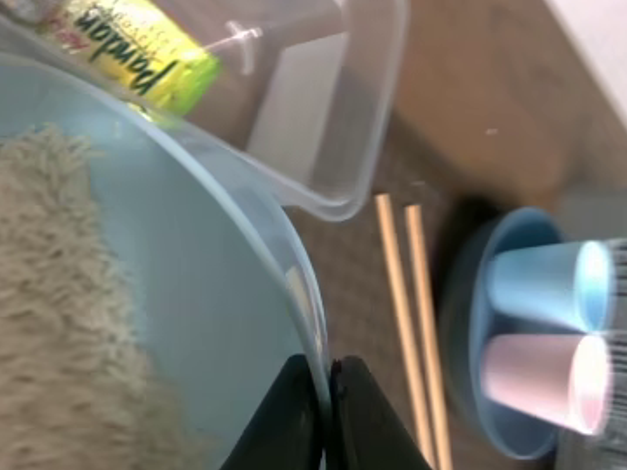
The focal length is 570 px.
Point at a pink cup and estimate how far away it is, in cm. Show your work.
Pixel: (544, 369)
Edges: (546, 335), (546, 420)
Size in pixels = 420 - 335 = 85 px
True size ≈ 6.5 cm
Depth = focal length × true size / size in pixels = 570 × 6.5 / 85 = 43.6 cm
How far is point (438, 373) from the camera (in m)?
0.444
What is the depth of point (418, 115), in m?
0.454
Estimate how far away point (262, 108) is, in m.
0.330
